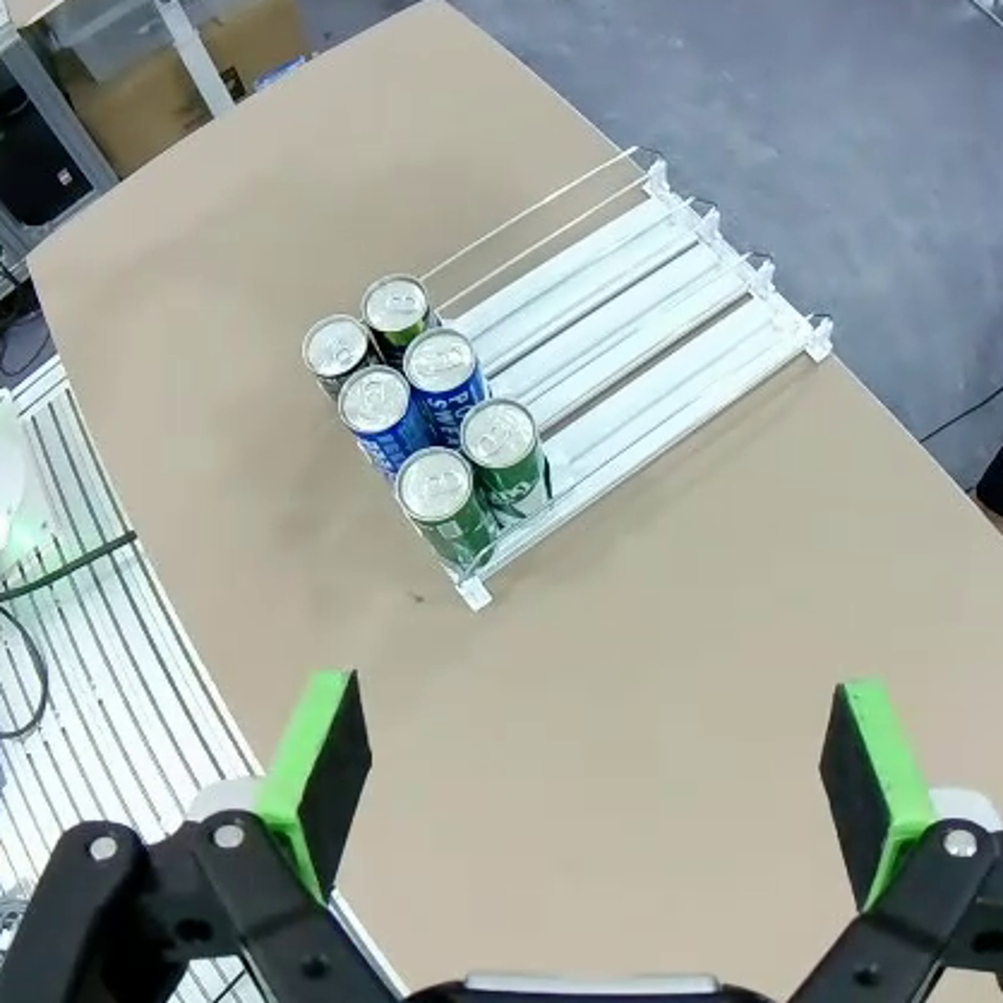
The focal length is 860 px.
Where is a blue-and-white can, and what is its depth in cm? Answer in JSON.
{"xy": [442, 368], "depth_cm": 59.3}
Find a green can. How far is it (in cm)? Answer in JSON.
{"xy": [435, 483], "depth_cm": 56.0}
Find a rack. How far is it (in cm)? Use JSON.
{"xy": [644, 327], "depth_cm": 75.1}
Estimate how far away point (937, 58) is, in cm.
205.0
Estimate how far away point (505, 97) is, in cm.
87.7
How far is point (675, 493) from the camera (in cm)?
69.4
